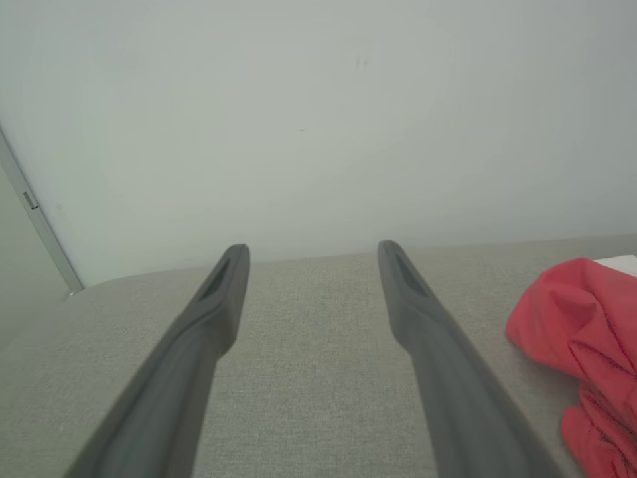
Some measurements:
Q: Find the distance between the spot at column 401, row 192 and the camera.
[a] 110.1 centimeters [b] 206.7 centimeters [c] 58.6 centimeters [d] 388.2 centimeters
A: c
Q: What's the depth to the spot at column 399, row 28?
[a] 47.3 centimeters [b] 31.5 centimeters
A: a
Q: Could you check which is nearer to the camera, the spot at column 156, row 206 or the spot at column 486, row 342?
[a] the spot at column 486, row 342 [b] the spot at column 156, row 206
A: a
